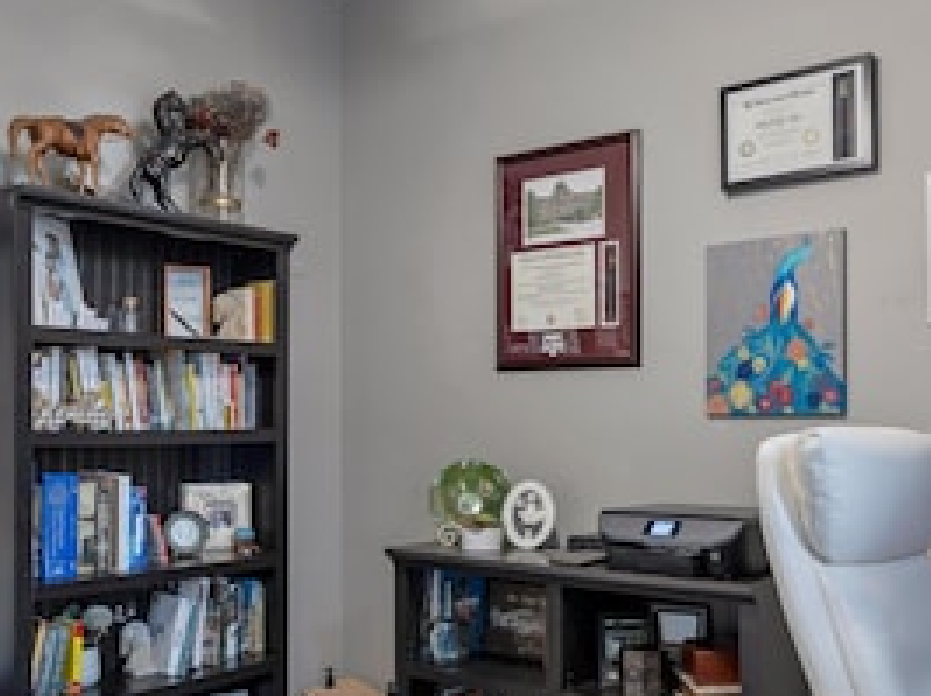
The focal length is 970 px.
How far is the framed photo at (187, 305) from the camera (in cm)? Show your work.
Endpoints: (187, 265), (187, 339)
Real span: about 24.5 cm
Apparent span = 339 - 265 = 74 px
Depth = focal length * real span / apparent span = 970 * 24.5 / 74 = 321.1 cm
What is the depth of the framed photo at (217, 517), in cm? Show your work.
Endpoints: (216, 481), (216, 558)
Real span: about 25.7 cm
Apparent span = 558 - 481 = 77 px
Depth = focal length * real span / apparent span = 970 * 25.7 / 77 = 323.8 cm
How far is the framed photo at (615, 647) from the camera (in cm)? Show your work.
Endpoints: (615, 615), (615, 688)
Real span: about 21.0 cm
Apparent span = 688 - 615 = 73 px
Depth = focal length * real span / apparent span = 970 * 21.0 / 73 = 279.0 cm
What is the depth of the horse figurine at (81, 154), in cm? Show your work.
Endpoints: (5, 135), (133, 135)
Real span: about 37.3 cm
Apparent span = 133 - 5 = 128 px
Depth = focal length * real span / apparent span = 970 * 37.3 / 128 = 282.7 cm
